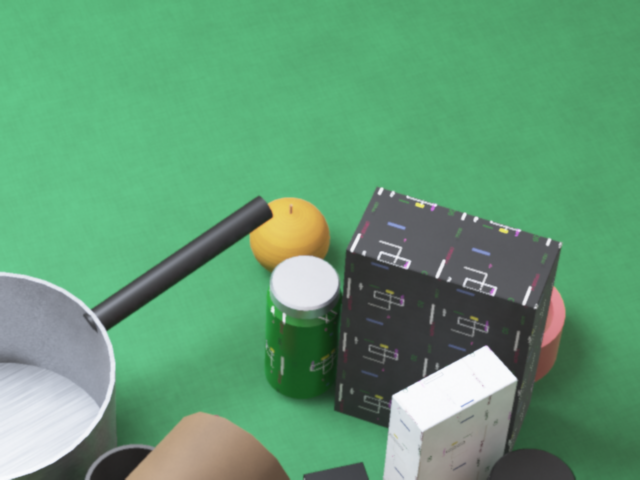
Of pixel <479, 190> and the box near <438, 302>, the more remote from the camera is pixel <479, 190>.
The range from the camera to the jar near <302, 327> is 1.6 meters.
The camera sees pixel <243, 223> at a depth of 1.6 meters.
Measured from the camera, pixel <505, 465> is 1.5 meters away.
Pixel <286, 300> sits 1.6 meters from the camera.
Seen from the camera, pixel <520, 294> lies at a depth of 1.5 meters.
